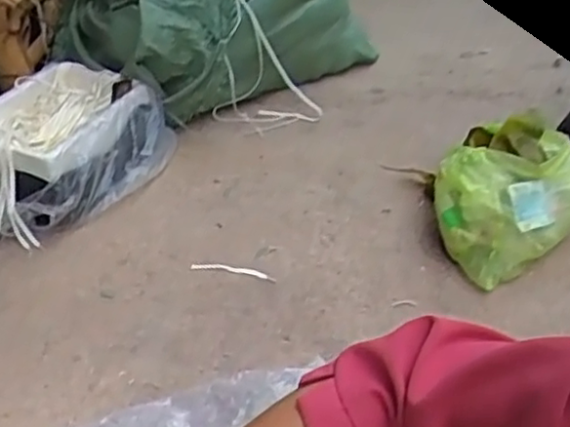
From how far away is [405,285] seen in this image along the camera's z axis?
1.205m

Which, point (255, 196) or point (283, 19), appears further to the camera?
point (283, 19)

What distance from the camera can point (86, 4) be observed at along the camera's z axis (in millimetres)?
1662

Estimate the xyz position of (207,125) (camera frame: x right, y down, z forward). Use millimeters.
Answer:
(-183, -209, 1663)

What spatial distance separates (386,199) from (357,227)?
0.108m

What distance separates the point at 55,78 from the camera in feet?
5.028

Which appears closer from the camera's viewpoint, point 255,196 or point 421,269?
point 421,269

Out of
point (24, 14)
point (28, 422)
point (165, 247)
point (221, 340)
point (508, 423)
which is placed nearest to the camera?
point (508, 423)

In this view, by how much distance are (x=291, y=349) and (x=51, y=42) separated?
1.055m

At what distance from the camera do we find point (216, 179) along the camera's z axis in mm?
1503

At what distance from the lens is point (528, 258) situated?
3.872ft

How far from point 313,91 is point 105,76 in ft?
1.714

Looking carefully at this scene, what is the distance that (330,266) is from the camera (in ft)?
4.152

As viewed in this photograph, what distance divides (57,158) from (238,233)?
1.198 feet

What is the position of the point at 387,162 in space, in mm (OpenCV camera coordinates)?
(221, -110, 1497)

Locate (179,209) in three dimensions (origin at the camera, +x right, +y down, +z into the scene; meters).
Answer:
(-0.219, -0.009, 1.462)

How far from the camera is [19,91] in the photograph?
1.488 meters

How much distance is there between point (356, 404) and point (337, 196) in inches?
40.98

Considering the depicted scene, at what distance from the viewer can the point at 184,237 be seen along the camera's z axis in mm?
1375

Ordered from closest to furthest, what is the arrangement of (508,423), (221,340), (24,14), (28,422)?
(508,423) → (28,422) → (221,340) → (24,14)

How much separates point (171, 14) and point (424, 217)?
0.661m

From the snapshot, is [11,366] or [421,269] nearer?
[11,366]

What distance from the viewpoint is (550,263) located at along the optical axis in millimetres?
1184
